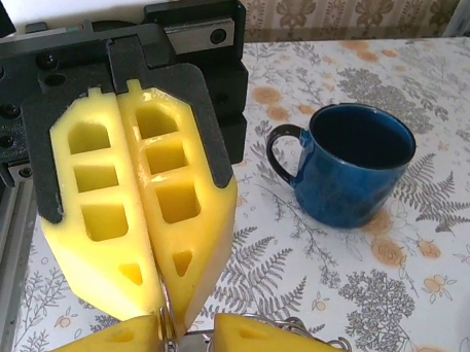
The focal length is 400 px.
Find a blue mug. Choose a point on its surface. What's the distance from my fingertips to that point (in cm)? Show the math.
Where the fingertips would meet: at (187, 333), depth: about 9.3 cm
Blue mug: at (358, 149), depth: about 39.0 cm
Ahead = object depth - fingertip depth = 39.0 - 9.3 = 29.7 cm
Right of the fingertips: about 17.1 cm
Down from the fingertips: about -6.6 cm
Distance = sqrt(ahead^2 + right^2 + down^2) = sqrt(29.7^2 + 17.1^2 + (-6.6)^2) = 34.9 cm
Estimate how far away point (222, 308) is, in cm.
32.1
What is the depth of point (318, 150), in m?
0.334
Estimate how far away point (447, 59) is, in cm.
61.0
